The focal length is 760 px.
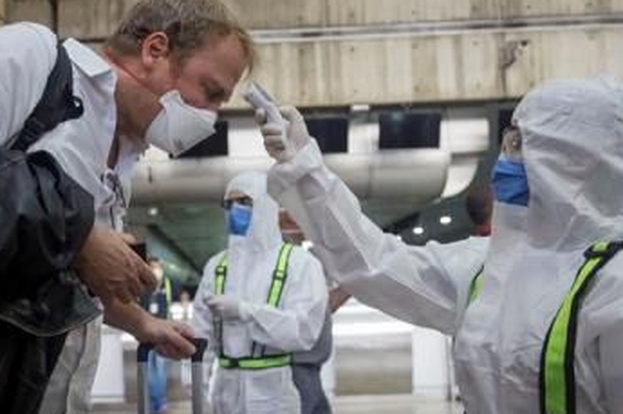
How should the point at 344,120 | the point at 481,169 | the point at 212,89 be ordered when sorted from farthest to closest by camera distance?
the point at 481,169 > the point at 344,120 > the point at 212,89

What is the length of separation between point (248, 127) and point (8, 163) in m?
7.44

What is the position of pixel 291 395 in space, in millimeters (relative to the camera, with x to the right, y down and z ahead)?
(-84, 800, 3206)

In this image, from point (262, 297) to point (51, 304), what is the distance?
99.4 inches

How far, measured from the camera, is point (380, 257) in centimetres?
166

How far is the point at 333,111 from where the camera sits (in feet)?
26.8

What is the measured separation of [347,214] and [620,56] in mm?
7444

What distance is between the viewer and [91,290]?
988 millimetres

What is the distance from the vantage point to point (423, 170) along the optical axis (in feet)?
26.6

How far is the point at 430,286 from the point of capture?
1.67 metres

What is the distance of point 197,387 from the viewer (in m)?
1.77

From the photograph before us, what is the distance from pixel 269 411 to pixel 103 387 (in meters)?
5.53

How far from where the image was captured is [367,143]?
810 centimetres

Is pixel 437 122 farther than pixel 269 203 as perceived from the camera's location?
Yes

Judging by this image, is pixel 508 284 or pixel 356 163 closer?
pixel 508 284

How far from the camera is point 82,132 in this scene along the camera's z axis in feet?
3.55

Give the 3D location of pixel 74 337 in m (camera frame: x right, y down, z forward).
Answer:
(-0.35, 0.19, 1.10)

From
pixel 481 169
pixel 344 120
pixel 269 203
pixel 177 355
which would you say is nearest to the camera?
pixel 177 355

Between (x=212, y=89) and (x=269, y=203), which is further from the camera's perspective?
(x=269, y=203)

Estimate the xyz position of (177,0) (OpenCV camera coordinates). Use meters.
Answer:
(-0.22, -0.33, 1.25)

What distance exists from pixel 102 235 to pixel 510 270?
0.81 meters

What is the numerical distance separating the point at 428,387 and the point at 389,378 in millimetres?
480

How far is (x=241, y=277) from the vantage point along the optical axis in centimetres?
347
